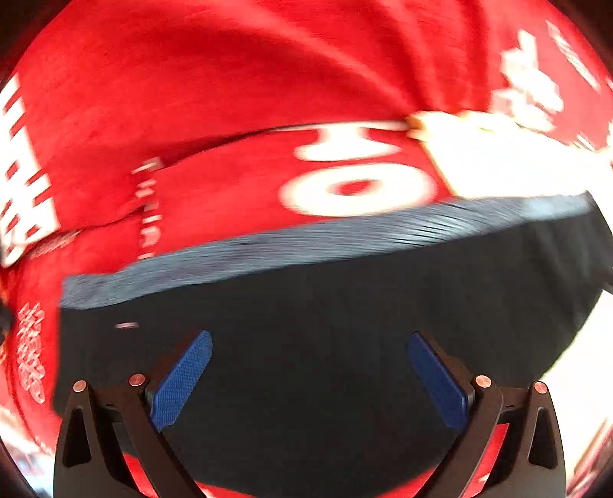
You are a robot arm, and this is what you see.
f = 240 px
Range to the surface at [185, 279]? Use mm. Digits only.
168
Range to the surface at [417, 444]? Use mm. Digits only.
118
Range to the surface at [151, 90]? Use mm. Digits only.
145
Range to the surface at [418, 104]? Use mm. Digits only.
202
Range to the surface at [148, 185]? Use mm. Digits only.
237
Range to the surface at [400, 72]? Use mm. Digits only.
165
